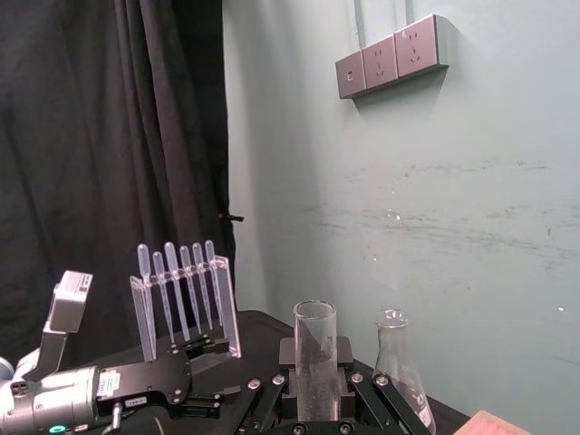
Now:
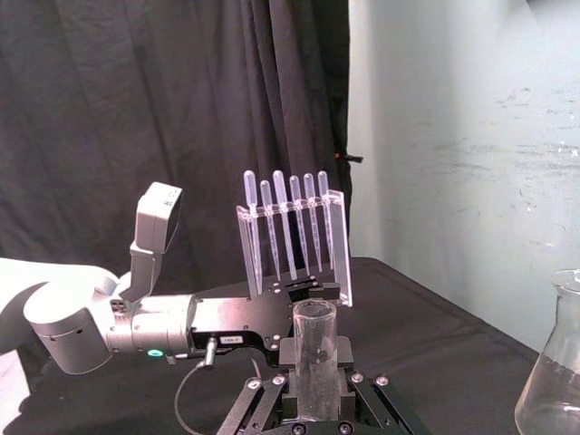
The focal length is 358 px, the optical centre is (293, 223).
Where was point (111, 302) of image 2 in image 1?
[12, 385]
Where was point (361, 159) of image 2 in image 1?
[242, 219]
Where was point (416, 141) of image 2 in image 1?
[288, 204]
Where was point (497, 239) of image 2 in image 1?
[356, 284]
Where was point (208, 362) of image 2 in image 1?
[115, 425]
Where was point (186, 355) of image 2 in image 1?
[86, 427]
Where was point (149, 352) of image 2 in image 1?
[50, 430]
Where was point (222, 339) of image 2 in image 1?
[127, 402]
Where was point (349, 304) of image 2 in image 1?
[238, 356]
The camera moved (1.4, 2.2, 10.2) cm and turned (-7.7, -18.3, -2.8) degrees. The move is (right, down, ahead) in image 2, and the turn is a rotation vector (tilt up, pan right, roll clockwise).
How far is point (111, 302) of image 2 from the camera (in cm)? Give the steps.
Match in image 1: (12, 385)
Lens distortion: small
With the camera's turn undone = (12, 385) rotated by (7.7, 18.3, 2.8) degrees = (167, 300)
Disparity in x = 167 - 111 = 56 px
Pixels from centre = 167 - 293 = -126 px
Depth = (focal length * move right - pixels from centre * move ahead) / disparity = (358 * 1.4 - (-126) * 10.2) / 56 = (501.2 - (-1285.2)) / 56 = 1786.4 / 56 = 31.9 cm
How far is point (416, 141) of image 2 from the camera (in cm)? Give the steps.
Match in image 1: (288, 204)
Lens distortion: small
With the camera's turn undone = (288, 204) rotated by (7.7, 18.3, 2.8) degrees = (409, 155)
Disparity in y = 155 - 141 = 14 px
Pixels from centre = 155 - 223 = -68 px
Depth = (focal length * move down - pixels from centre * move ahead) / disparity = (358 * 2.2 - (-68) * 10.2) / 14 = (787.6 - (-693.6)) / 14 = 1481.2 / 14 = 105.8 cm
